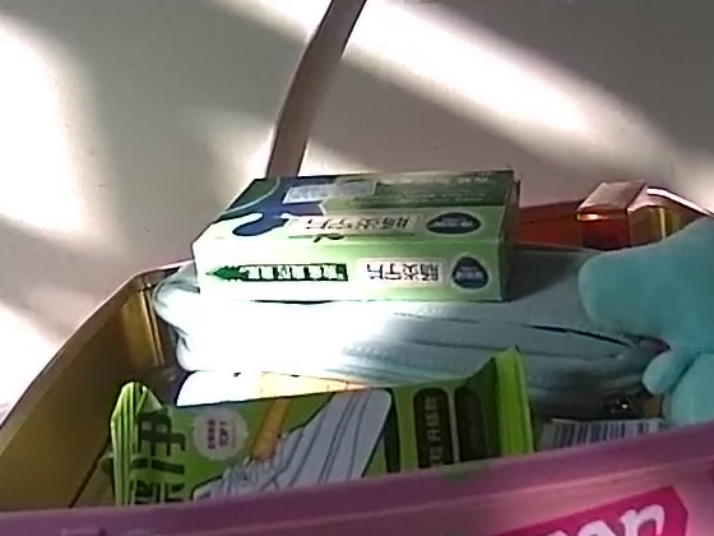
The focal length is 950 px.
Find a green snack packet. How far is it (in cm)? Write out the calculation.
Pixel: (174, 452)
Edge pixels: (112, 445), (528, 410)
Span in the image = √((528 - 112)² + (445 - 410)²) = 417 px
Physical span ≈ 13.2 cm
Distance = focal length · physical span / span in the image = 950 · 13.2 / 417 = 30.1 cm
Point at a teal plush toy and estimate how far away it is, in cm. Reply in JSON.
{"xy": [712, 291], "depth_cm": 28.1}
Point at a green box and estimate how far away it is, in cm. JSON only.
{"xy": [343, 234], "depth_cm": 37.1}
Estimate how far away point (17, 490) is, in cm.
32.4
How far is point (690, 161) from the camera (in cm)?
53.5
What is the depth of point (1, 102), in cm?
53.7
